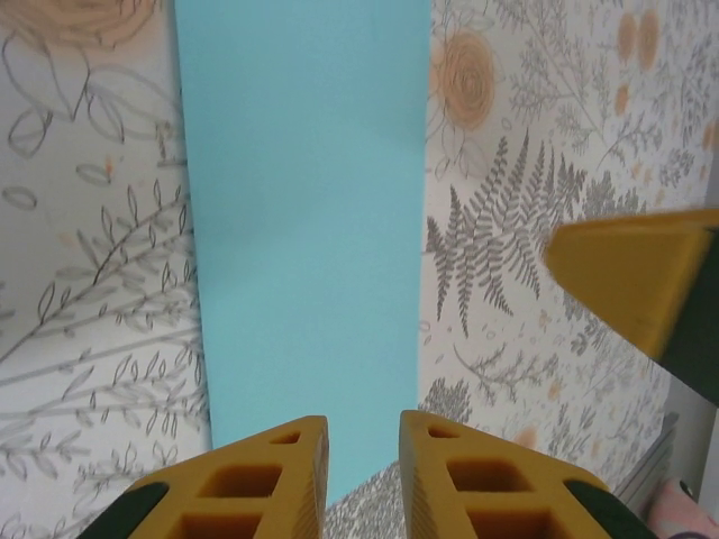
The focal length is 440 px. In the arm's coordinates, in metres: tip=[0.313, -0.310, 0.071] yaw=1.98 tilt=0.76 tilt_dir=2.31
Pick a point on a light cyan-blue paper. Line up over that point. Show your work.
Light cyan-blue paper: at (306, 90)
Going straight down, the gripper lands at: (233, 352)
Gap right in the picture: about 0.030 m
Gap up in the picture: about 0.080 m
Picture right, in the arm's axes = (cos(yaw), sin(yaw)) = (cos(1.98), sin(1.98)) = (-0.398, 0.917)
Picture up, in the arm's axes = (-sin(yaw), cos(yaw)) = (-0.917, -0.398)
Move = gap right * picture right + gap up * picture up = 0.030 * (-0.398, 0.917) + 0.080 * (-0.917, -0.398) = (-0.085, -0.004) m
New position = tip + move = (0.313, -0.310) + (-0.085, -0.004) = (0.228, -0.314) m
Length of the move = sqrt((-0.085)^2 + (-0.004)^2) = 0.085 m
Lined up already (within 0.02 m)? 0.085 >= 0.02, so no
